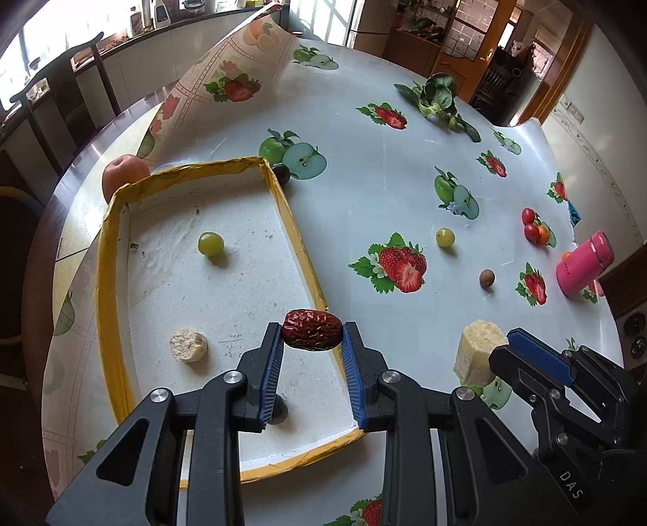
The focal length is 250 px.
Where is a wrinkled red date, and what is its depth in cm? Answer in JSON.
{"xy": [308, 329], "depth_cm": 11.3}
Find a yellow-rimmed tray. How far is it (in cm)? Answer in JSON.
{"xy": [156, 285], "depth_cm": 21.7}
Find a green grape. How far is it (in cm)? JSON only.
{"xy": [210, 243], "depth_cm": 22.6}
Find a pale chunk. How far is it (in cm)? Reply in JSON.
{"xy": [479, 338], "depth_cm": 12.5}
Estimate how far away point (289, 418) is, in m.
0.181
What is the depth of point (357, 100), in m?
0.348
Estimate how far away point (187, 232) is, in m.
0.247
